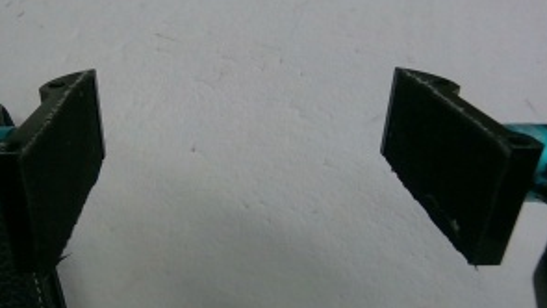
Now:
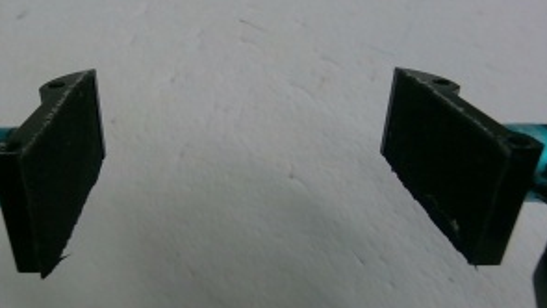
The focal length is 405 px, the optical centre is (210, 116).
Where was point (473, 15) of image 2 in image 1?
[347, 12]
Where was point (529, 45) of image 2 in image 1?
[390, 31]
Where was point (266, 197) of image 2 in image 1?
[171, 167]
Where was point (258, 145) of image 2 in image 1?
[167, 129]
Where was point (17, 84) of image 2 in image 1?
out of view
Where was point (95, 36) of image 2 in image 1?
[35, 58]
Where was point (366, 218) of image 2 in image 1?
[250, 174]
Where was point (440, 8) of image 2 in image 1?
[321, 9]
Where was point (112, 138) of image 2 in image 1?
hidden
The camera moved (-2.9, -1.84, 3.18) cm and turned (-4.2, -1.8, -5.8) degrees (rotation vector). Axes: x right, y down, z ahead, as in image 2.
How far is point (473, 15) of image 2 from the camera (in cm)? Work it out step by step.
Same point in image 1: (347, 12)
Lens distortion: small
With the camera's turn undone = (347, 12) rotated by (4.2, 1.8, 5.8) degrees = (376, -6)
Parallax in x = 376 - 473 = -97 px
Pixels from centre = 376 - 210 = 166 px
Depth = (focal length * move right - pixels from centre * move ahead) / parallax = (405 * (-2.9) - 166 * 3.18) / (-97) = (-1174.5 - 527.88) / (-97) = -1702.38 / (-97) = 17.6 cm
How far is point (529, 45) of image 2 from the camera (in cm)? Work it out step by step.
Same point in image 1: (390, 31)
Lens distortion: small
With the camera's turn undone = (390, 31) rotated by (4.2, 1.8, 5.8) degrees = (418, 18)
Parallax in x = 418 - 529 = -111 px
Pixels from centre = 418 - 210 = 208 px
Depth = (focal length * move right - pixels from centre * move ahead) / parallax = (405 * (-2.9) - 208 * 3.18) / (-111) = (-1174.5 - 661.44) / (-111) = -1835.94 / (-111) = 16.5 cm
